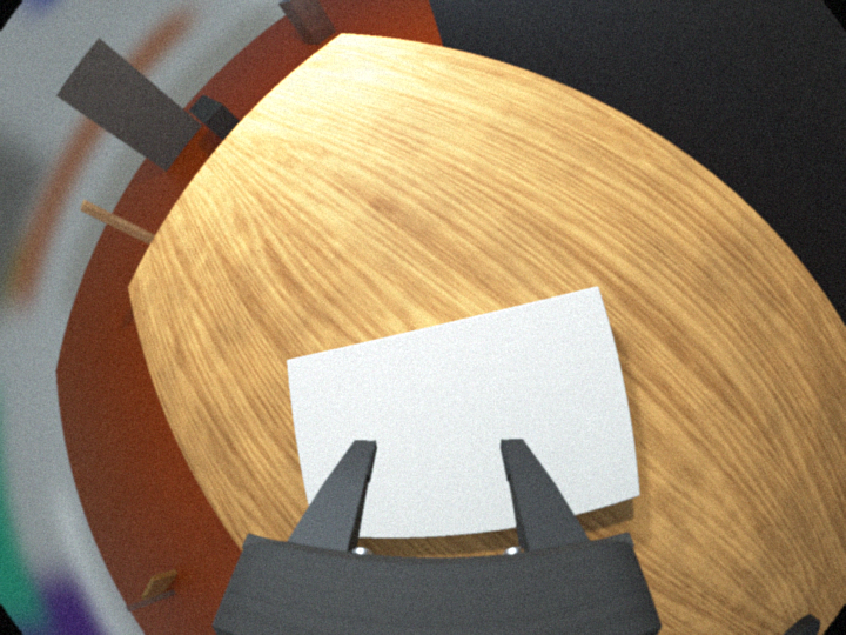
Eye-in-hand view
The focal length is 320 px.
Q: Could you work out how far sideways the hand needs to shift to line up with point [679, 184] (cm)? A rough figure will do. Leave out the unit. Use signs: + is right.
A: +20
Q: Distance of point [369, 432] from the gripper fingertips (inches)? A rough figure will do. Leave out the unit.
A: 3
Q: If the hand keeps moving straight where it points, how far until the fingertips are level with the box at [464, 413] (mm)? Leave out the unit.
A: 52
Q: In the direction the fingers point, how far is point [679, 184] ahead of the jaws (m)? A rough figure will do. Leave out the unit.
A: 0.13
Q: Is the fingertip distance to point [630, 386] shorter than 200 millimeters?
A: Yes
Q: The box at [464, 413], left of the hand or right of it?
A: right
